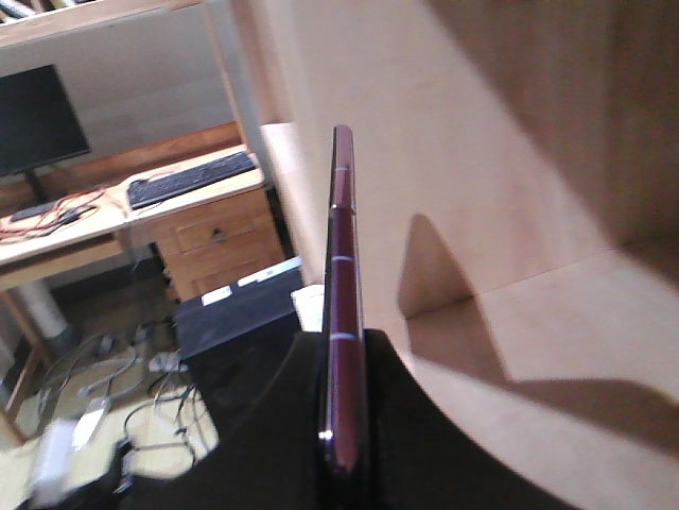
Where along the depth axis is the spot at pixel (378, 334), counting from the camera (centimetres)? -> 11.3cm
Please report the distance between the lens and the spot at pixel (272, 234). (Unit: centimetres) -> 180.7cm
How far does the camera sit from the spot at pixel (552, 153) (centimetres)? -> 34.3cm
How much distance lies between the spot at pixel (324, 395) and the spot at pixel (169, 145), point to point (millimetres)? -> 2138mm
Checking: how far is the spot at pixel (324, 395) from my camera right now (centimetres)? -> 8.7cm
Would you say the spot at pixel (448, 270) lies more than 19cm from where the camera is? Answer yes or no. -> yes
